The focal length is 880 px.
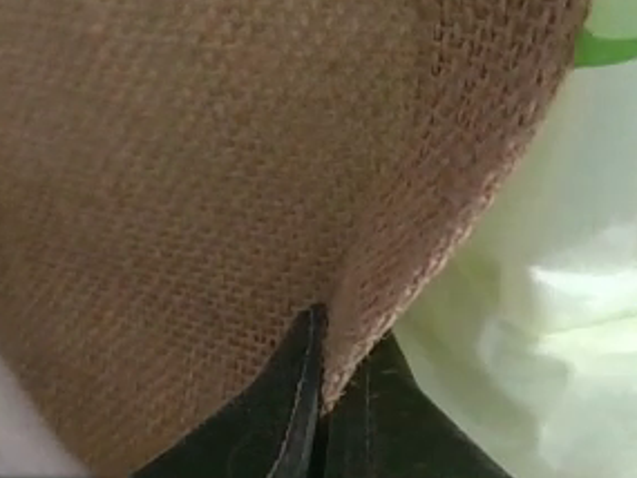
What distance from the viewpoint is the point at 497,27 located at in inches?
4.42

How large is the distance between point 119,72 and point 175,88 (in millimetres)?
12

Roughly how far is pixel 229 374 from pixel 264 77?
0.050 m

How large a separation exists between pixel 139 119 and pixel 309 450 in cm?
7.9

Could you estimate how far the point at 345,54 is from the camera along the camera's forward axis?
128 millimetres

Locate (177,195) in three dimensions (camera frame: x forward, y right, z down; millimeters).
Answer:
(148, -23, -7)

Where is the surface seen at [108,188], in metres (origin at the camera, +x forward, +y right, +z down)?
(0.156, -0.036, -0.009)

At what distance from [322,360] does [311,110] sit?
39 millimetres

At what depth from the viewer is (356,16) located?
12.6 cm

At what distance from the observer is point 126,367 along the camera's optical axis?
0.161m

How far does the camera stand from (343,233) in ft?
0.443

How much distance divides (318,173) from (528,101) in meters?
0.037

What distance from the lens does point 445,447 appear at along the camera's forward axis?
86 mm

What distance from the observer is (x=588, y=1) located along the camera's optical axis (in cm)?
10.7

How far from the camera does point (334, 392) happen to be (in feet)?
0.345

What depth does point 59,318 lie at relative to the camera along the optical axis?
0.169 meters

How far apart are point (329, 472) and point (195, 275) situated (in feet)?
0.240

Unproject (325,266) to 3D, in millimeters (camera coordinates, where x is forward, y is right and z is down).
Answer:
(137, 1, 4)
